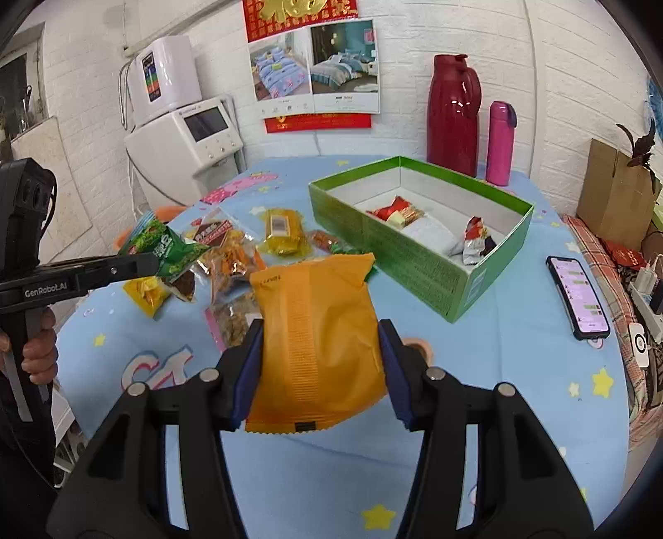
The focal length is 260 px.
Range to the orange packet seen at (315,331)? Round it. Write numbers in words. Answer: ten centimetres
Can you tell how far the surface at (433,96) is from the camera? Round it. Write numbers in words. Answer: forty-five centimetres
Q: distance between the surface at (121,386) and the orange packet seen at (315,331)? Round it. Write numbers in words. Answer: twenty-eight centimetres
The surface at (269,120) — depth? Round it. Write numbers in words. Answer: seventy-four centimetres
